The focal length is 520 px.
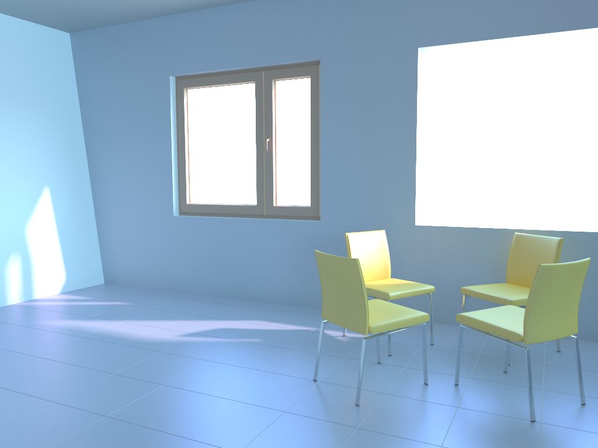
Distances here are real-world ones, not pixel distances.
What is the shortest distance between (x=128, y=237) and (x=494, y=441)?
12.8 feet

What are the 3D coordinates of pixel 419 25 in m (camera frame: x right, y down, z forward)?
(0.85, -1.40, 3.65)

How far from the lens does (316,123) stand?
4.12 meters

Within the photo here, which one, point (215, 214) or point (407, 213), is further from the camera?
point (215, 214)

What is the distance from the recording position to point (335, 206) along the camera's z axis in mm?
4054

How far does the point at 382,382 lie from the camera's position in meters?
2.70

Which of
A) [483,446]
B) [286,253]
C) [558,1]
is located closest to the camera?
[483,446]

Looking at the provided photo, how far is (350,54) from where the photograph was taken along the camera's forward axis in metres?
3.90

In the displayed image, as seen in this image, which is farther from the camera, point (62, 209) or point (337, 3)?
point (62, 209)

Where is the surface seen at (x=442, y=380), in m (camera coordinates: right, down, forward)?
(0.75, 0.83, 2.73)

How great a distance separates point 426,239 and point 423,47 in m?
1.37

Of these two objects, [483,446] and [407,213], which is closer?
[483,446]

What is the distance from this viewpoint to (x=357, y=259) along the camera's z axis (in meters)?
2.38

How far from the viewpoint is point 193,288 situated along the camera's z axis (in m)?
4.74

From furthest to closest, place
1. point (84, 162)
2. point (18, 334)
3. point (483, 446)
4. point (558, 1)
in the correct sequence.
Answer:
point (84, 162), point (18, 334), point (558, 1), point (483, 446)

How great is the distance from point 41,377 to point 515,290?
9.11ft

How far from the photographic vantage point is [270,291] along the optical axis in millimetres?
4386

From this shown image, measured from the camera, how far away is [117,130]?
4.98 meters

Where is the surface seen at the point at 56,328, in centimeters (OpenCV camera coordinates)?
(-173, 75, 369)

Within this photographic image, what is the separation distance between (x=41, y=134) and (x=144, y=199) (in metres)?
1.09

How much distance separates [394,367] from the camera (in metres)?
2.91

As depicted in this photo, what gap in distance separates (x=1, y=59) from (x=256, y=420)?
3.97 meters

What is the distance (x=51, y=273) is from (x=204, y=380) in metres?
2.66
